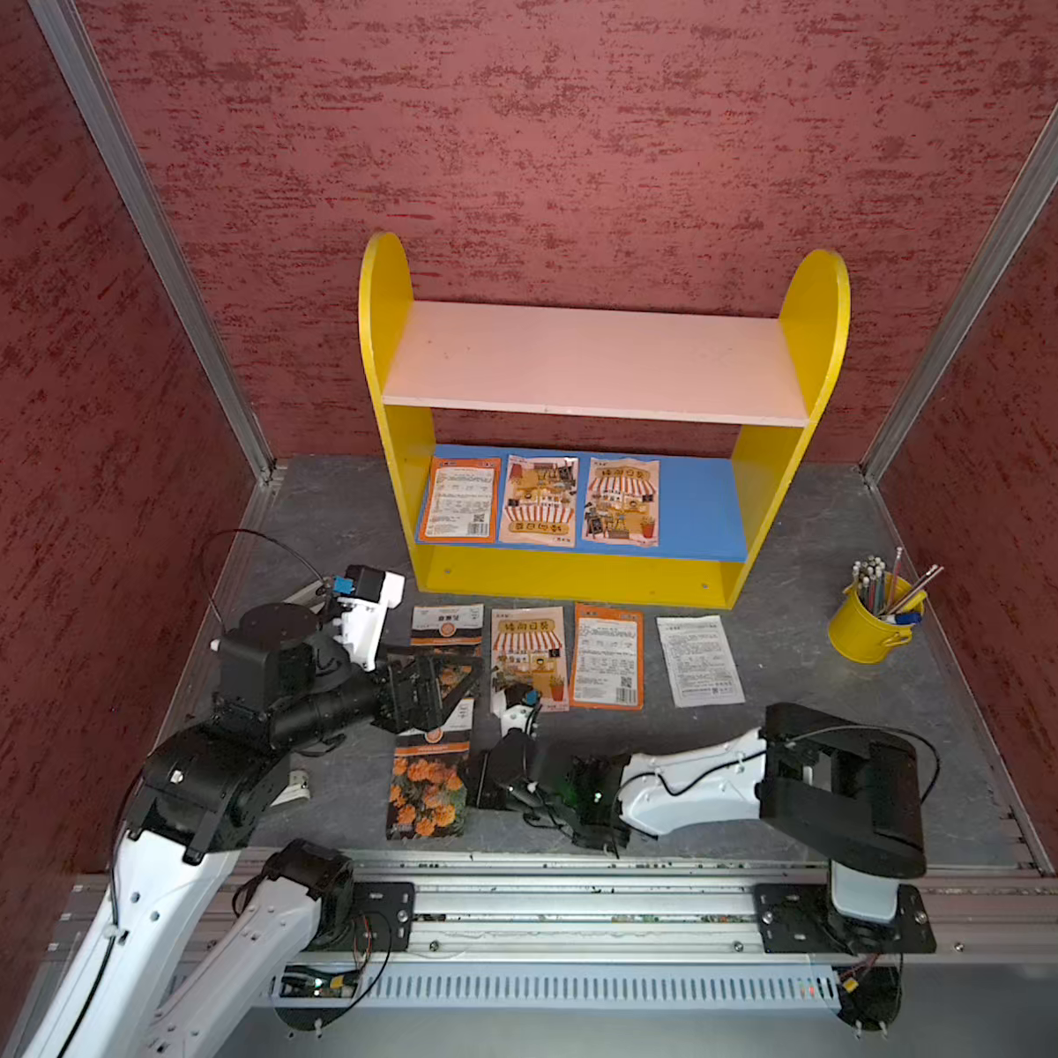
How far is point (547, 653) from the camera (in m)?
0.978
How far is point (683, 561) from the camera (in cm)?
106.1
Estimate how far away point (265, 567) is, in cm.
108.1
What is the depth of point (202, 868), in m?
0.422
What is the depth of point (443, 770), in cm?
83.7
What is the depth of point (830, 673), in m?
0.969
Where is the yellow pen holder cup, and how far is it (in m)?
(865, 638), 0.911 m
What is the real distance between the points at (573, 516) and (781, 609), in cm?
37.9
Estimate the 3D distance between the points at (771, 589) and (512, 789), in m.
0.603
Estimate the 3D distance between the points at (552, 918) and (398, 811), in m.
0.230
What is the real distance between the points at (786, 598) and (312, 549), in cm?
80.6
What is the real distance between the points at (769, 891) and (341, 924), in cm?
49.8
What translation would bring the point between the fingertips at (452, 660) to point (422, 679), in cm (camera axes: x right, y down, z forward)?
-1.5, -0.1, -8.2
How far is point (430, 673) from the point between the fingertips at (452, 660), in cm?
10.1
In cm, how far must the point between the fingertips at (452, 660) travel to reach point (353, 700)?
12.6
